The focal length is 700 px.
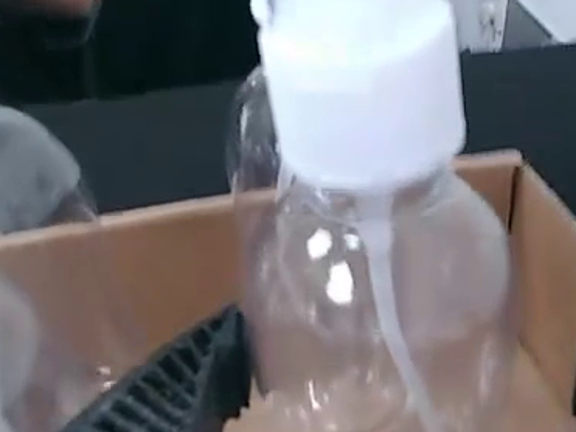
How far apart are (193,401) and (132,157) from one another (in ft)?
0.667

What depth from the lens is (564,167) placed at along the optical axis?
249 millimetres

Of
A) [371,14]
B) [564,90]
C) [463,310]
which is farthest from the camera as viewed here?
[564,90]

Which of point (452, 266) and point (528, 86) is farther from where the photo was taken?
point (528, 86)

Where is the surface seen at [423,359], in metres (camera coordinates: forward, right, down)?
(0.116, 0.022, 0.024)

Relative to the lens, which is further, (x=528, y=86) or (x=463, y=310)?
(x=528, y=86)

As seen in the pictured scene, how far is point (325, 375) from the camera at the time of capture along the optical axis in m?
0.121

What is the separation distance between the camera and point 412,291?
4.31 inches

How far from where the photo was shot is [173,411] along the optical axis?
0.335 feet

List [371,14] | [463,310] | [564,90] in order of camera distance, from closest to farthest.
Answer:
[371,14], [463,310], [564,90]

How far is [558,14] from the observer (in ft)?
3.811

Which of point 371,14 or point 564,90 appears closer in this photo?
point 371,14

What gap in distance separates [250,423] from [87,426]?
0.312 feet

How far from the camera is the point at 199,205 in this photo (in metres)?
0.188

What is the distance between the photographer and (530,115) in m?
0.275

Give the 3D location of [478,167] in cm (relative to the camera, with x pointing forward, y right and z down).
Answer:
(19.0, 5.2, -1.3)

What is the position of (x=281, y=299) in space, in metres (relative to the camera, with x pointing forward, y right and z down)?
(0.120, -0.001, 0.014)

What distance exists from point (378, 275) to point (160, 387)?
3.7 centimetres

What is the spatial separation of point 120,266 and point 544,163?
0.154m

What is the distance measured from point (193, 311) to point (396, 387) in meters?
0.094

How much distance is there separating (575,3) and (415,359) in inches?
44.36

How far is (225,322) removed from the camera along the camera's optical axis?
12.6 cm

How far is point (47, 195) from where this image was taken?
5.05 inches
